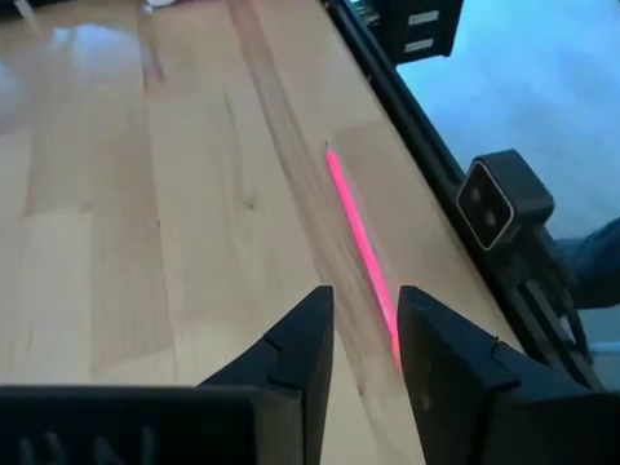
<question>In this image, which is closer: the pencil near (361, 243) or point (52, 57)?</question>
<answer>The pencil near (361, 243).</answer>
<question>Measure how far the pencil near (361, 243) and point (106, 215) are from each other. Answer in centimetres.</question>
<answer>18.5 centimetres.</answer>
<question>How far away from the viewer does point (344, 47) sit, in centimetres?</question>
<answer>40.3 centimetres.</answer>
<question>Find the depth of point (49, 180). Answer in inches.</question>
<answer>13.1 inches.</answer>
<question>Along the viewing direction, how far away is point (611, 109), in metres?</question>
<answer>1.369 metres.</answer>
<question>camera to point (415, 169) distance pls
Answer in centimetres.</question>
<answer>31.1 centimetres.</answer>
